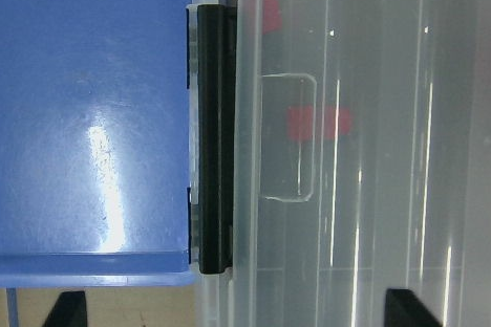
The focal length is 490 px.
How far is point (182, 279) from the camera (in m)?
0.482
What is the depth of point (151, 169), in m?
0.495
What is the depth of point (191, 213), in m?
0.334
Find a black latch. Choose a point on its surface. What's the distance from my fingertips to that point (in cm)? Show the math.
Where the fingertips would meet: pixel (238, 294), depth: about 16.0 cm
Black latch: pixel (215, 19), depth: about 31.1 cm
Forward = object depth - fingertip depth = 31.1 - 16.0 = 15.1 cm
Right of the fingertips: about -0.4 cm
Down from the fingertips: about -12.2 cm
Total distance = sqrt(forward^2 + right^2 + down^2) = sqrt(15.1^2 + (-0.4)^2 + (-12.2)^2) = 19.4 cm
